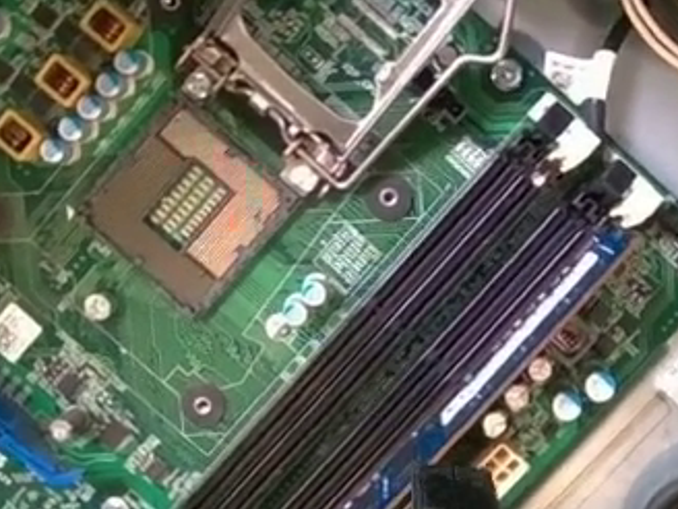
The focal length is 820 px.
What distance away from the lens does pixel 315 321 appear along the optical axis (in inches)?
8.60

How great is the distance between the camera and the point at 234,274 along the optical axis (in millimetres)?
218

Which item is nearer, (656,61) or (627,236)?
(627,236)

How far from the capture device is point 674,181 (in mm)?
216

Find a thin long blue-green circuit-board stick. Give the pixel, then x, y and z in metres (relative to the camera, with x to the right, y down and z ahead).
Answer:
(530, 336), at (0.044, 0.019, 0.184)

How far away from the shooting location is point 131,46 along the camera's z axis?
8.38 inches

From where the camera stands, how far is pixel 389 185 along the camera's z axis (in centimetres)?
21.2

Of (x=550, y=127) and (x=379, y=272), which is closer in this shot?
(x=550, y=127)

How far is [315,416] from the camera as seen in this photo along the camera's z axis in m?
0.216

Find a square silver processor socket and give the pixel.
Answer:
(199,181)

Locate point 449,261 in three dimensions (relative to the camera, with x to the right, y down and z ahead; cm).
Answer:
(2.8, 0.2, 20.8)

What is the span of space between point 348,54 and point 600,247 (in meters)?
0.080

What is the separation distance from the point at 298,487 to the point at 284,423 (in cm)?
1.8

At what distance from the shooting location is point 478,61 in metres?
0.186

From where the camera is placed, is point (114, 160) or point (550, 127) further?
point (114, 160)

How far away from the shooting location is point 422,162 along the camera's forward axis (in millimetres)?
211

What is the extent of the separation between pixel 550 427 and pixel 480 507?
88 millimetres

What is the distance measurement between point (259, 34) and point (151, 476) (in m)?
0.122

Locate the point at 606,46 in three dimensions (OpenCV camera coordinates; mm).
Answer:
(69, -53, 204)
